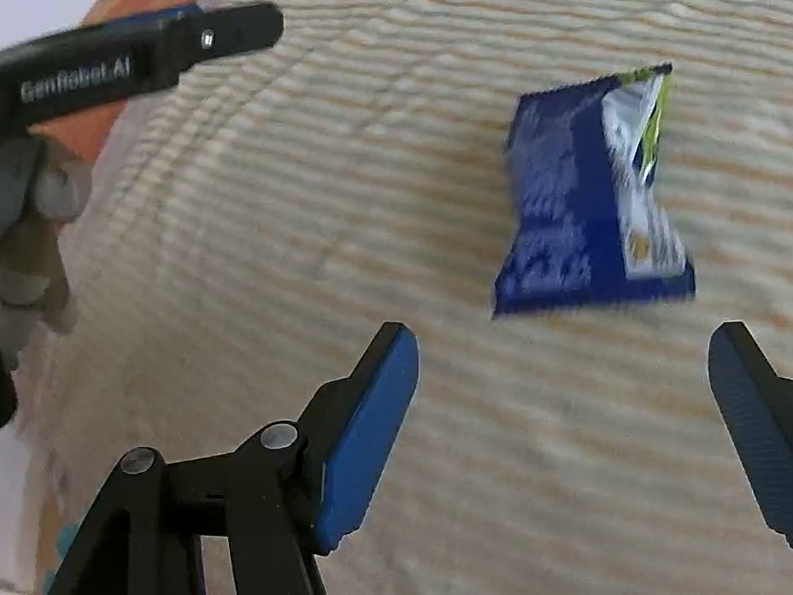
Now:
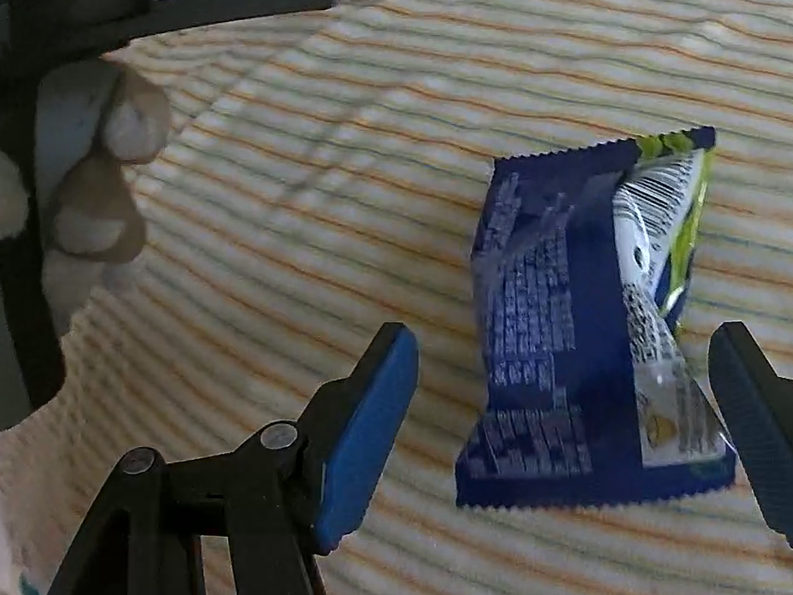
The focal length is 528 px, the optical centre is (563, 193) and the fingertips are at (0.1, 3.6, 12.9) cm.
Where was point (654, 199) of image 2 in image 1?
[629, 103]
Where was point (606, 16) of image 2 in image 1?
[598, 1]
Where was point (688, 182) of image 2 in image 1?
[652, 92]
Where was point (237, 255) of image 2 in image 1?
[314, 175]
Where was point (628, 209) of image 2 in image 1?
[612, 106]
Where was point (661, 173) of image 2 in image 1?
[634, 88]
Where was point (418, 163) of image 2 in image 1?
[462, 100]
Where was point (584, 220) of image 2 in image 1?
[583, 115]
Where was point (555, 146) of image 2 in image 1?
[561, 85]
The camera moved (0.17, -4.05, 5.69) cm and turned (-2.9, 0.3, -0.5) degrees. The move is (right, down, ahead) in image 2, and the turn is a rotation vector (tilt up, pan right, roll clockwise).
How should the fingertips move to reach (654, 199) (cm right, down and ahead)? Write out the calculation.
Match in image 1: (629, 103)
Lens distortion: small
With the camera's turn undone = (629, 103) rotated by (2.9, -0.3, 0.5) degrees = (628, 76)
Parallax in y = 76 − 199 = -123 px
Pixels from centre = 76 − 193 = -117 px
Depth = (focal length × move down − pixels from centre × move ahead) / parallax = (528 × (-4.05) − (-117) × 5.69) / (-123) = (-2138.4 − (-665.73)) / (-123) = -1472.67 / (-123) = 12.0 cm
Right of the camera = (x − centre x) × depth / focal length = (654 − 563) × 12.0 / 528 = 2.1 cm
Down from the camera = (y − centre y) × depth / focal length = (199 − 193) × 12.0 / 528 = 0.1 cm
From the fingertips = (right, down, depth) − fingertips = (2.1, 0.1, 12.0) − (0.1, 3.6, 12.9) = (2.0, -3.5, -0.9) cm
Would closing now pinch that exact spot? no
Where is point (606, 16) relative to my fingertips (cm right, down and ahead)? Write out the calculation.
Match in image 1: (598, 1)
Lens distortion: too large to triangulate
Estimated depth ≈ 17.4 cm
Right of the camera ≈ 1.5 cm
Down from the camera ≈ -6.1 cm
From the fingertips = (right, down, depth) − fingertips = (1.5, -6.1, 17.4) − (0.1, 3.6, 12.9) = (1.4, -9.7, 4.5) cm
Would closing now pinch that exact spot? no
